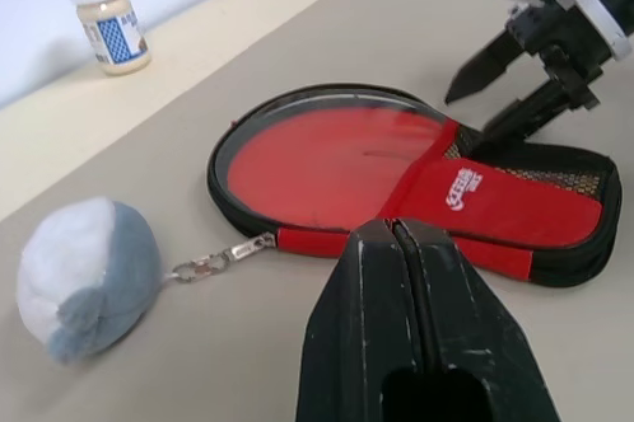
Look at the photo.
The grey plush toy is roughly 8 centimetres across.
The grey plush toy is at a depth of 26 centimetres.
